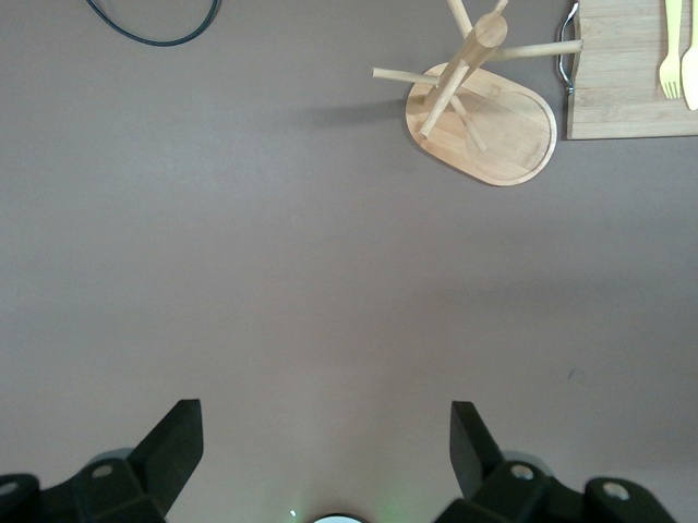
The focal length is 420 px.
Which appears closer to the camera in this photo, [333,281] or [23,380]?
[333,281]

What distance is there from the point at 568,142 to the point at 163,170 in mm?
594

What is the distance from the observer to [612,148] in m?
0.602

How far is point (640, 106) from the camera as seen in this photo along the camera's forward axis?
0.575 m

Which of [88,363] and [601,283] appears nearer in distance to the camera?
[601,283]

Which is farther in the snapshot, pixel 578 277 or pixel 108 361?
pixel 108 361

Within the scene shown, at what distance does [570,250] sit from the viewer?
63.1 centimetres

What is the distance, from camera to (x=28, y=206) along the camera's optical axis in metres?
0.642

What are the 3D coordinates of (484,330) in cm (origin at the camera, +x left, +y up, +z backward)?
(-20.6, -10.1, -65.8)

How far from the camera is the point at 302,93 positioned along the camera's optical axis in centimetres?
60.0

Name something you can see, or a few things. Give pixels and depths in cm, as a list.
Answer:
- rack (479, 110): 58.8 cm

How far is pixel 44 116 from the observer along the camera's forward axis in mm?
616

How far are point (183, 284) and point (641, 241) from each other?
69.9 cm

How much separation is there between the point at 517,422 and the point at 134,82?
0.786 metres

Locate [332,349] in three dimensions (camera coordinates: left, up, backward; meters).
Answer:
(0.032, -0.132, -0.672)

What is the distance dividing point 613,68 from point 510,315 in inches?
14.62

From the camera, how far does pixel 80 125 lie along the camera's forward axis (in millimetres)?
618

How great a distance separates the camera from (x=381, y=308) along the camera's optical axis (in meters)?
0.657
